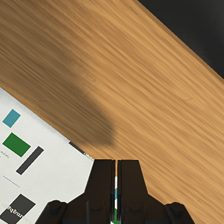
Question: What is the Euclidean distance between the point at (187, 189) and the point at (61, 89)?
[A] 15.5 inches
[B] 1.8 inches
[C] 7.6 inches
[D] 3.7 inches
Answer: D

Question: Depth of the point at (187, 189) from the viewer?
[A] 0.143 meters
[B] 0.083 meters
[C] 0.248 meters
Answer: A

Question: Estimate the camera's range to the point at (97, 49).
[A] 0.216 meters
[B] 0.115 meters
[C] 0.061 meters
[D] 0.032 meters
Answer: B

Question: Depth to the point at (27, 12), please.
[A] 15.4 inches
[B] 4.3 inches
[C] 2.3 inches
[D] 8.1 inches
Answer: B

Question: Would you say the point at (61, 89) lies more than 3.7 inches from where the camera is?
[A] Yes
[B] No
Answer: A

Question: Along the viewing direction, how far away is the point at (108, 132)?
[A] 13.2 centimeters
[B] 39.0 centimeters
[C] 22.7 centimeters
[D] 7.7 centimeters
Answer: A

